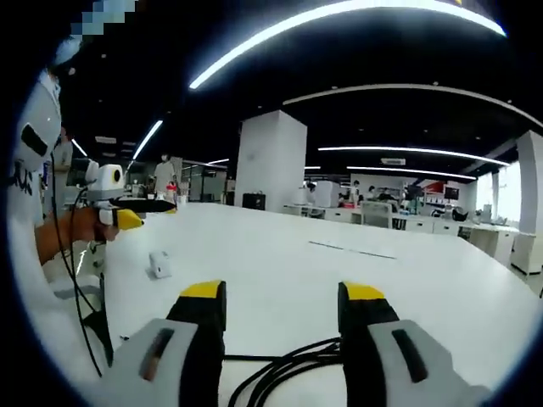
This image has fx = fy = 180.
Question: Is it the case that the point at (281, 257) lies farther from the camera than the point at (301, 174)? Format: JSON
Answer: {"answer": false}

Question: Is the camera closer to the point at (293, 129) than to the point at (197, 275)? Format: JSON
Answer: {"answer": false}

Question: I want to know how far the point at (420, 148) is from the camera. Give it in meters. Format: JSON
Answer: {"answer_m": 3.67}

Question: between the point at (335, 176) and the point at (193, 226) which is further from camera
Format: JSON
Answer: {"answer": "point at (335, 176)"}

